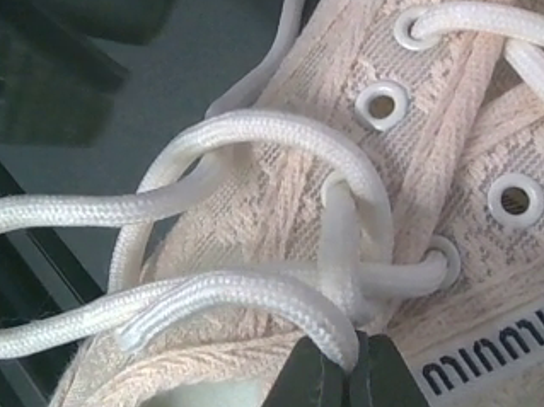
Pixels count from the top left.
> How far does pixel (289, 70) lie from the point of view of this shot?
121 millimeters
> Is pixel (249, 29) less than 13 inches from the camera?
yes
